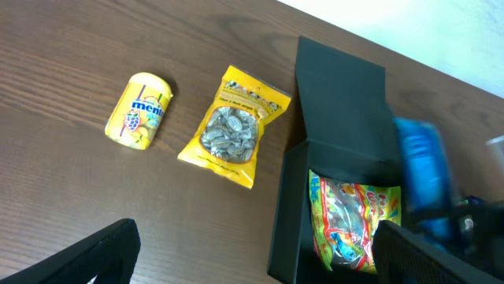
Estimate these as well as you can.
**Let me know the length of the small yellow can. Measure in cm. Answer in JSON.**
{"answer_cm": 10}

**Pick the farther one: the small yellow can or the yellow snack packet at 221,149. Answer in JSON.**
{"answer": "yellow snack packet"}

